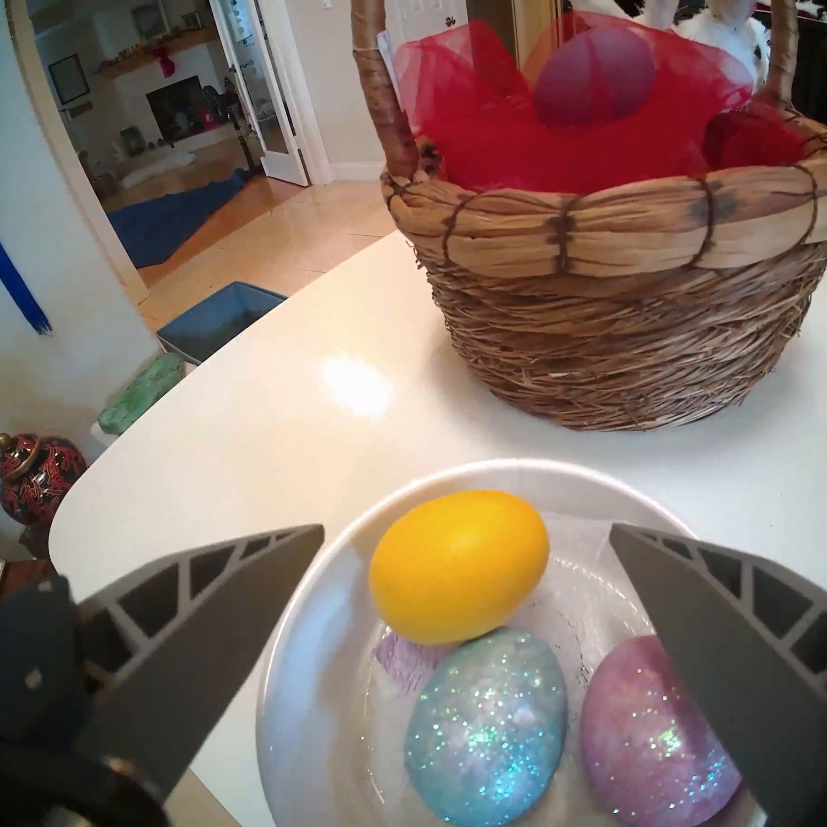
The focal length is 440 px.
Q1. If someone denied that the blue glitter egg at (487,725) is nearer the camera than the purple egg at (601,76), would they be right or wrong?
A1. wrong

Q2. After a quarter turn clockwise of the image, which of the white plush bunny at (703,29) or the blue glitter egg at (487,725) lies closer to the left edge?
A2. the blue glitter egg

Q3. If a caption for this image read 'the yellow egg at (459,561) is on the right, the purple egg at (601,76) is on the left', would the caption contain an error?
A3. yes

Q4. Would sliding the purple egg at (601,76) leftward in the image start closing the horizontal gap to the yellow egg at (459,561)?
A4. yes

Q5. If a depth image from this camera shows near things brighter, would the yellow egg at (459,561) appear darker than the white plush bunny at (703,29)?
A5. no

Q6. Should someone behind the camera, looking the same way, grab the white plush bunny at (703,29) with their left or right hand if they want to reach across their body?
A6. left

